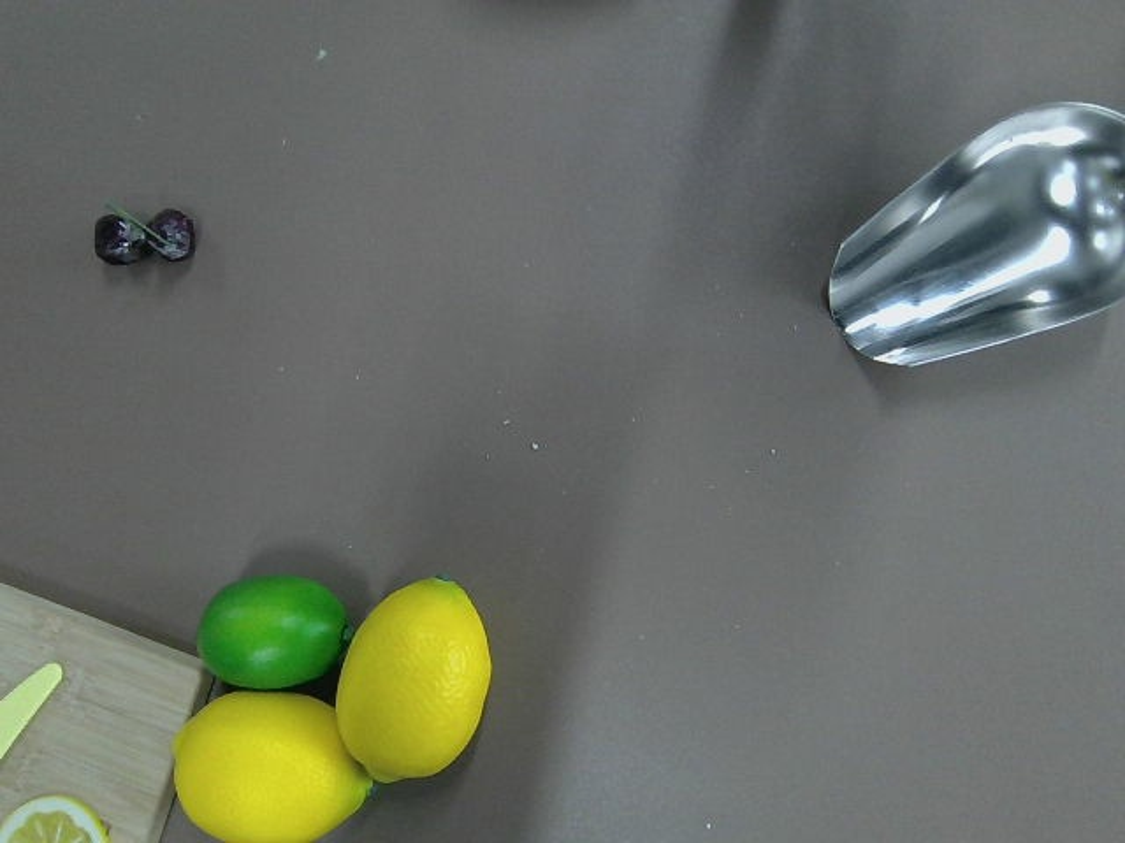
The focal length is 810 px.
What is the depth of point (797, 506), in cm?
39.9
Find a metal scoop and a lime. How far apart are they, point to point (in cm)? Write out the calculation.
Metal scoop: at (1002, 246), depth ≈ 38.0 cm
Lime: at (271, 631), depth ≈ 37.0 cm
Offset in the image plane ≈ 38.2 cm
Depth offset = 38.0 - 37.0 = 1.0 cm
Distance = √(offset in the image plane² + depth offset²) = √(38.2² + 1.0²) = 38.2 cm
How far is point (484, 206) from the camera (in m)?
0.43
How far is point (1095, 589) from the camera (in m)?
0.38
